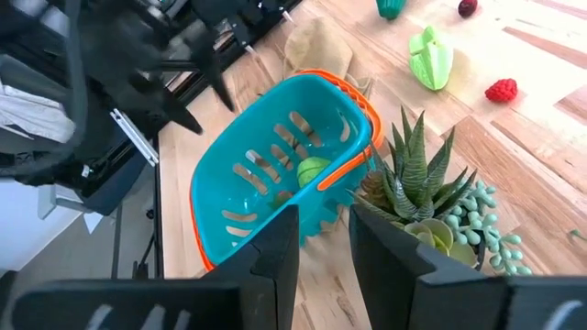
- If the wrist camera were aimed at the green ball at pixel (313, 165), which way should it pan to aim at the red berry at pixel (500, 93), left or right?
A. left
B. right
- B.
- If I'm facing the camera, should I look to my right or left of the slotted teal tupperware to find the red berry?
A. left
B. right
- A.
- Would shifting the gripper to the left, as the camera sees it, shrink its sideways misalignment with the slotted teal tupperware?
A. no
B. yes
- B.
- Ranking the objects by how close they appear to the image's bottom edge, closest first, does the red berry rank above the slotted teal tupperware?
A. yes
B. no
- B.
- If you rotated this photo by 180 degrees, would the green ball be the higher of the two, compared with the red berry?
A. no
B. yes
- B.
